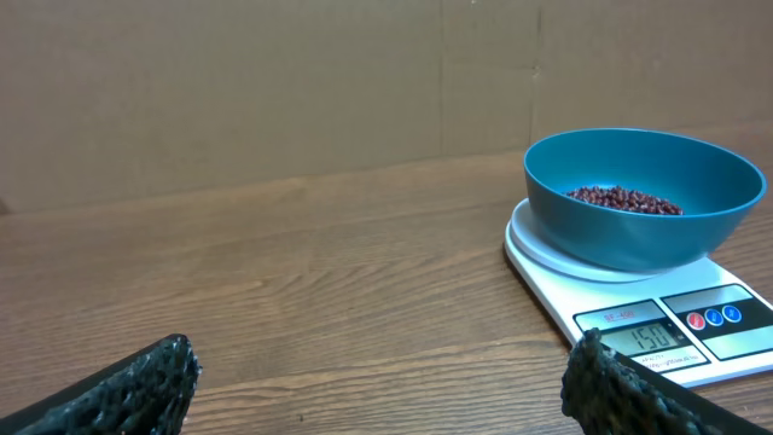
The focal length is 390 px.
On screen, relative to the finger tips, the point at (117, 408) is lower.
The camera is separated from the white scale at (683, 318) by 281 millimeters.
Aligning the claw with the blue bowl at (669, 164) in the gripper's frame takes 259 millimeters to the right and 40 millimeters down.
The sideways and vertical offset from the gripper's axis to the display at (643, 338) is 179 millimeters to the right and 123 millimeters down.
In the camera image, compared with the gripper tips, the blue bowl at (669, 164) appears higher.
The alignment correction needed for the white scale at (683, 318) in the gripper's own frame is 214 millimeters to the right and 116 millimeters down.
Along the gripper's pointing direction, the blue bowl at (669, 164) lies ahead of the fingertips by 273 millimeters.
